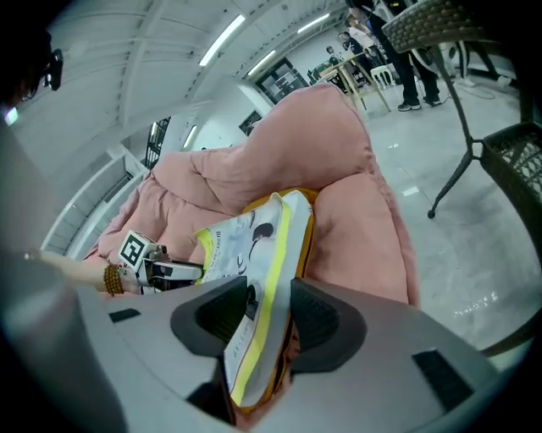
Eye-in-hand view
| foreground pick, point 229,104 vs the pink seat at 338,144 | The pink seat at 338,144 |
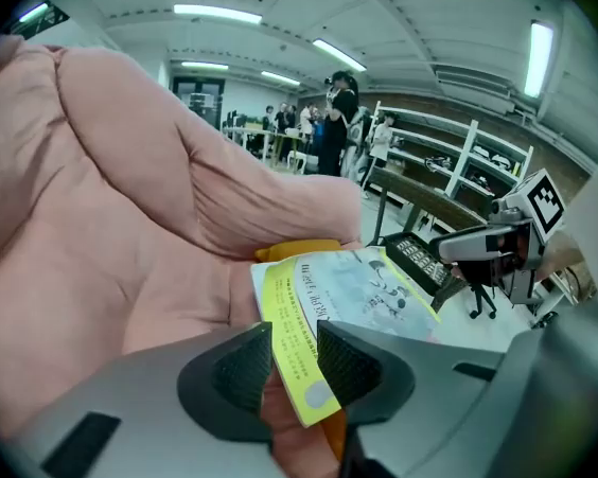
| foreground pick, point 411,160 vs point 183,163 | Point 183,163 |
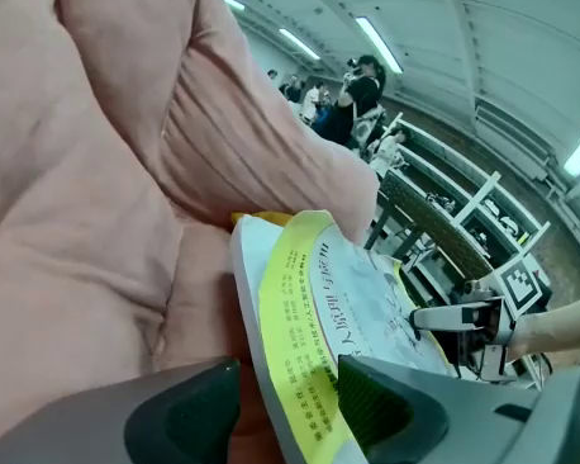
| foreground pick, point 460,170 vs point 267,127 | Point 267,127 |
